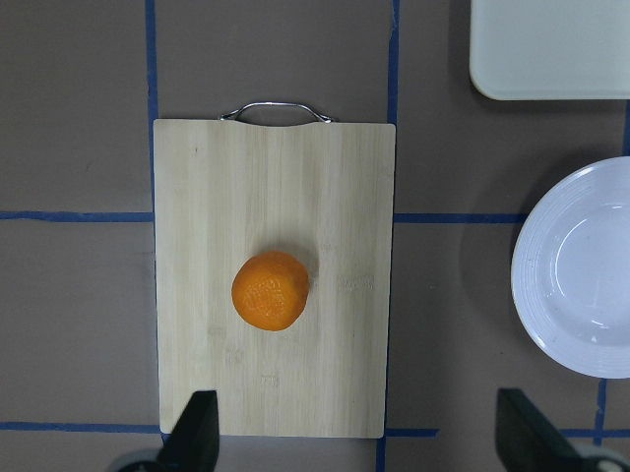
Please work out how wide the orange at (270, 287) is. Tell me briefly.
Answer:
Approximately 0.068 m.
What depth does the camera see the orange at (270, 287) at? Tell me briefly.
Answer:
0.406 m from the camera.
